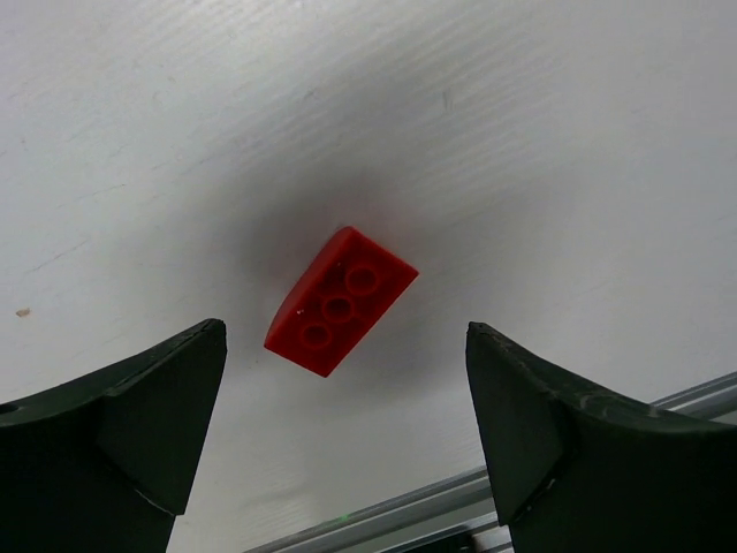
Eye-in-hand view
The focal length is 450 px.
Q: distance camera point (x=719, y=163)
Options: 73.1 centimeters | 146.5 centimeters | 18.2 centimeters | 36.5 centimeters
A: 18.2 centimeters
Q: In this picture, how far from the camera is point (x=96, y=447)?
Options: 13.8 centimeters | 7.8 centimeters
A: 7.8 centimeters
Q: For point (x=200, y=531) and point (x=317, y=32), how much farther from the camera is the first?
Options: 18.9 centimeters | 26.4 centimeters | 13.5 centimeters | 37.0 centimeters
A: 13.5 centimeters
